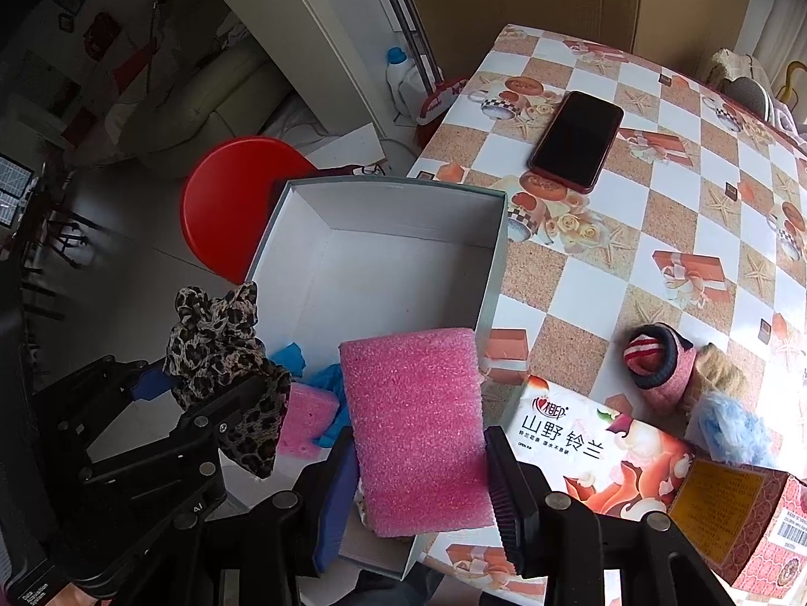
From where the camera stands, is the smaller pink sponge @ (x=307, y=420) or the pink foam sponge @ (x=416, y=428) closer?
the pink foam sponge
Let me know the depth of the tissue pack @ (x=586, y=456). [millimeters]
~215mm
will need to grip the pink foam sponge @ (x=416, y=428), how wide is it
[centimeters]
~4.2cm
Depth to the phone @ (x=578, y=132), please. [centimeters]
~31.4cm
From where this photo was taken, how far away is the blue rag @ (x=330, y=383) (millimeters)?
~314mm
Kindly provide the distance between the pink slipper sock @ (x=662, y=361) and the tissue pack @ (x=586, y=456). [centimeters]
~10.6cm
